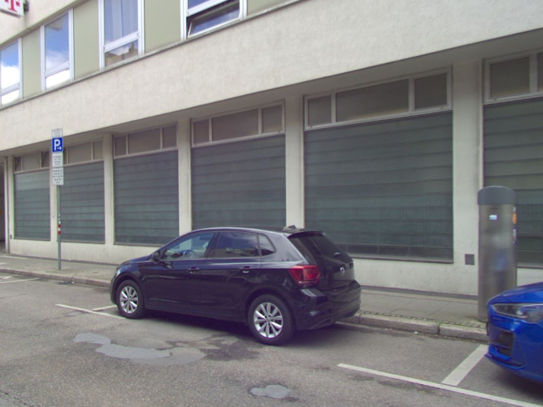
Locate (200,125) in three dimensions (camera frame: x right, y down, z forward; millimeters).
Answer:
(-1952, -2085, 12231)

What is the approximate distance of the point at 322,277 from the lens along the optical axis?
5459 millimetres

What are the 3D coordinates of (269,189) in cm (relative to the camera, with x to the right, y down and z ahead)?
(-9, -31, 1059)

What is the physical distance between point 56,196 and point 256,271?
12.6 m

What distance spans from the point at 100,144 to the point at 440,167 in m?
10.6

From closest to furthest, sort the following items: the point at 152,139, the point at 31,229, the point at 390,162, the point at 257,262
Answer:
1. the point at 257,262
2. the point at 390,162
3. the point at 152,139
4. the point at 31,229

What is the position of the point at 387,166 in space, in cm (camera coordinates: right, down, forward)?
(218, -70, 918)

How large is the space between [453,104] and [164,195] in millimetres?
7369

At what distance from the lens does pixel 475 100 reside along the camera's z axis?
8323mm

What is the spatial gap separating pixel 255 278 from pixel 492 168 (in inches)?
194

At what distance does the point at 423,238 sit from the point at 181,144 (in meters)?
6.53

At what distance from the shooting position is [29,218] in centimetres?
1676

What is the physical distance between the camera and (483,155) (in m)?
8.28

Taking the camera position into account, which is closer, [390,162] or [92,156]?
[390,162]

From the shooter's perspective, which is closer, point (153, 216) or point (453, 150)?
point (453, 150)

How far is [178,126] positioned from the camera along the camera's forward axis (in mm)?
12100

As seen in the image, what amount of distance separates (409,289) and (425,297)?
69 cm

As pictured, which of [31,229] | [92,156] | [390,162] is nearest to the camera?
[390,162]

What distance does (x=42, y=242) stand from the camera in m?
16.0

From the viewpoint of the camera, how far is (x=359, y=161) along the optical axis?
948 cm

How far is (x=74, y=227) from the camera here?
15.0 meters

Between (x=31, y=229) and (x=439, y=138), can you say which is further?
(x=31, y=229)

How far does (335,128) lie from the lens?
9680 mm
